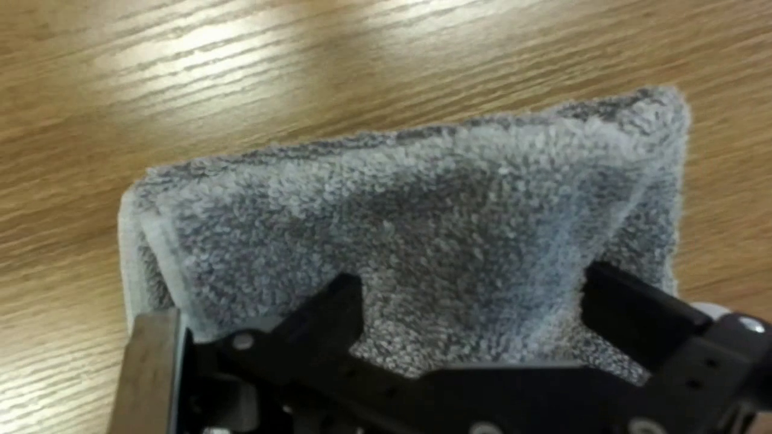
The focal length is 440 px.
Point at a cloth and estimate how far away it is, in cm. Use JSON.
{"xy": [421, 211], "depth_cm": 15.6}
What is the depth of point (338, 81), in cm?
15.6
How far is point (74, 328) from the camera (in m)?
0.164
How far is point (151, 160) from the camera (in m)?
0.156
